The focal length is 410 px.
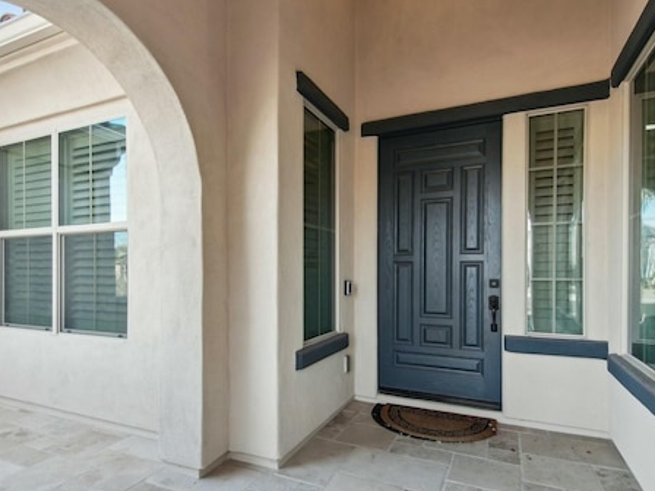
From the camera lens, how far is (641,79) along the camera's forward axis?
272 cm

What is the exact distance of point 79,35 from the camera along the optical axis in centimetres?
202

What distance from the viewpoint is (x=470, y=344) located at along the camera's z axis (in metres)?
3.45

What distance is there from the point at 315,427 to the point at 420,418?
92 centimetres

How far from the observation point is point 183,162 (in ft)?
7.86

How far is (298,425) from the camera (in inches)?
107

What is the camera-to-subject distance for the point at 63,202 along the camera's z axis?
349cm

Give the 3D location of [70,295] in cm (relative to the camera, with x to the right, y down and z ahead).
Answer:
(-223, 44, 340)

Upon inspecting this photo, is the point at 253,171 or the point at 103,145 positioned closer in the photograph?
the point at 253,171

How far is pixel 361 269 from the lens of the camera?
379cm

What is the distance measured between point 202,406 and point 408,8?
367 centimetres

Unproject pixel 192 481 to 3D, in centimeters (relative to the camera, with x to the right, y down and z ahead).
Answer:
(-80, 138, 230)

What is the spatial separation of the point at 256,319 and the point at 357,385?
64.5 inches

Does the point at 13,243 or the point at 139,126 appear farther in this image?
the point at 13,243

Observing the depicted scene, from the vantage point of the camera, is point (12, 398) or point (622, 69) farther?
point (12, 398)

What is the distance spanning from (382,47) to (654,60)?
2051 millimetres

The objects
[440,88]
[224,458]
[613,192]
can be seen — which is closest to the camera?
[224,458]

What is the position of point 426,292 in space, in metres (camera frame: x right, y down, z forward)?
(0.84, 0.42, 3.60)

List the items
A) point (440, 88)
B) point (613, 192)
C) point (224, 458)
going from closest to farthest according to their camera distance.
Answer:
point (224, 458), point (613, 192), point (440, 88)

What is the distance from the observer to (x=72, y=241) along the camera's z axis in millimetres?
3442

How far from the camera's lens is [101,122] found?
131 inches

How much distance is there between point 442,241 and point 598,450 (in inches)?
70.9

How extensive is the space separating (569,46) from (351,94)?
1692mm
